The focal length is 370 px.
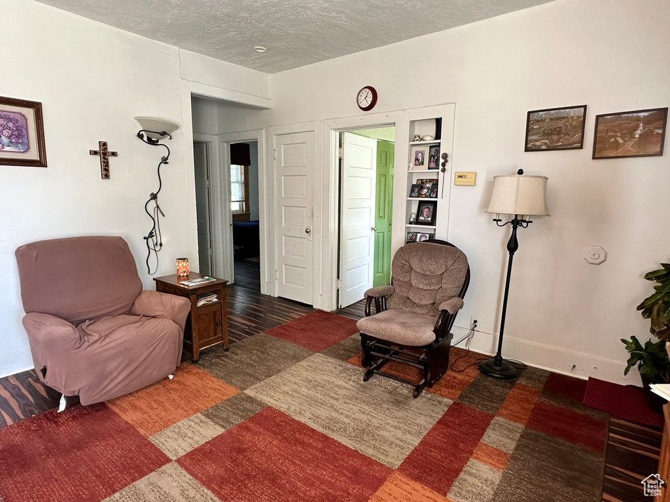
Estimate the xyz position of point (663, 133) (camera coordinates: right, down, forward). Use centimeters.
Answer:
(219, -78, 248)

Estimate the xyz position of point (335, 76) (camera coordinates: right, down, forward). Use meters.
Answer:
(0.01, -1.87, 3.98)

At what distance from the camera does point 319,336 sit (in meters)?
3.71

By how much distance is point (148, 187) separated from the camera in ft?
11.7

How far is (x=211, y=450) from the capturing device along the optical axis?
2086mm

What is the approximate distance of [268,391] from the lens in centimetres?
269

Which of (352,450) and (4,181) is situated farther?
(4,181)

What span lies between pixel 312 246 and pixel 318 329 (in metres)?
1.06

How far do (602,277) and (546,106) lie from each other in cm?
137

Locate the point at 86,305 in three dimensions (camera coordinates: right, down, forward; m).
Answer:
(-1.83, 0.40, 2.74)

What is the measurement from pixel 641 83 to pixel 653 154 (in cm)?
49

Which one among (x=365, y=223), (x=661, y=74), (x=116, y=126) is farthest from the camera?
(x=365, y=223)

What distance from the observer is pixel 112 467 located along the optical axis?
1.95 metres

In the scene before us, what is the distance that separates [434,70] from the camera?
3.35 meters

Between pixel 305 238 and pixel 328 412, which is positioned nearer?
pixel 328 412

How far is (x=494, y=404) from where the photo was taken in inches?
101

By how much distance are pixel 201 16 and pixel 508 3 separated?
2.37 metres

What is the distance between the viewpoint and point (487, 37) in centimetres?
305

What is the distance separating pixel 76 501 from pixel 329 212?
322 centimetres

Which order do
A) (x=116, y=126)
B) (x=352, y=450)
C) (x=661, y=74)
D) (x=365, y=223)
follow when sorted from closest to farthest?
(x=352, y=450), (x=661, y=74), (x=116, y=126), (x=365, y=223)

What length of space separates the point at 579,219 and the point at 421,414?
186 centimetres

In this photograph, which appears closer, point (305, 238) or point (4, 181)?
point (4, 181)

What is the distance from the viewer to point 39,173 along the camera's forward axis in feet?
9.54
